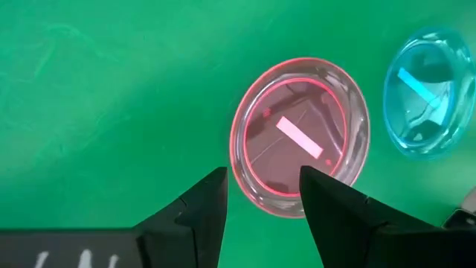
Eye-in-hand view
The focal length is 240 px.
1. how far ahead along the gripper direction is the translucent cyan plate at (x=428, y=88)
0.204 metres
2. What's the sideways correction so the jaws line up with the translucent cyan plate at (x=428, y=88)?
right by 0.225 metres
